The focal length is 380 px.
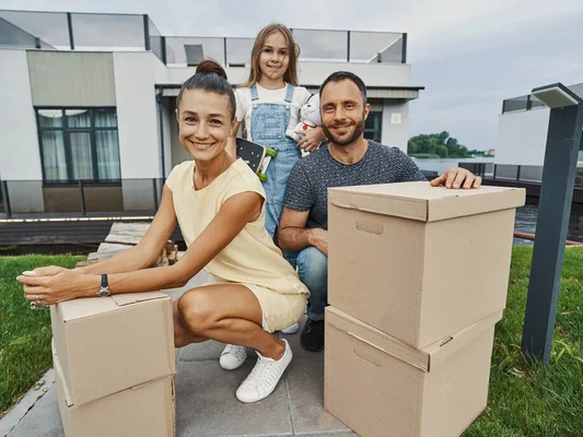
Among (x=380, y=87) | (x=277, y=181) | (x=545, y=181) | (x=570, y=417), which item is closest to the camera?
(x=570, y=417)

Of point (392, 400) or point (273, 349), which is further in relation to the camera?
point (273, 349)

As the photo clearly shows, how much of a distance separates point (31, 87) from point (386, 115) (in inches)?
350

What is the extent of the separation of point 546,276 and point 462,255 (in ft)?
2.84

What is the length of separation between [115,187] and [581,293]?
9086 mm

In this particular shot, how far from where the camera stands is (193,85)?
155cm

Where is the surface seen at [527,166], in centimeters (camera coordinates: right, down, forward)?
(1016, -224, 1674)

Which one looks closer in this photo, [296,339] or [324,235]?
[324,235]

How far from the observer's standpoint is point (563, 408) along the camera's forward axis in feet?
5.27

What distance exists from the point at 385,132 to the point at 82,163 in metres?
8.09

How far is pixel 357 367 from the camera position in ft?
4.95

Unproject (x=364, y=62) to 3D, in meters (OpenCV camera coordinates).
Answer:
(2.01, -4.30, 10.57)

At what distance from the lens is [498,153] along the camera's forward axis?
848 inches

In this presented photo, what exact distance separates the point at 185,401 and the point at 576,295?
2.99 metres

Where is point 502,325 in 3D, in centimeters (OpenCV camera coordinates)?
(133, 67, 245)

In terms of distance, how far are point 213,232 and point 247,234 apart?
9.2 inches

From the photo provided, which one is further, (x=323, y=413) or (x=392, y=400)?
(x=323, y=413)

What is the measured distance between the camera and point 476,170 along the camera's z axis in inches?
778

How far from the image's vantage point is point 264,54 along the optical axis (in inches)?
90.3

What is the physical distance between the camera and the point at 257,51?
2336 millimetres

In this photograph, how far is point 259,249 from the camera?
5.84 feet

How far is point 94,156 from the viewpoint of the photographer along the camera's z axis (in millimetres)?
9531

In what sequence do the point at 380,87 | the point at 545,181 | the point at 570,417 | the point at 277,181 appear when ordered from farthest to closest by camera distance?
the point at 380,87, the point at 277,181, the point at 545,181, the point at 570,417
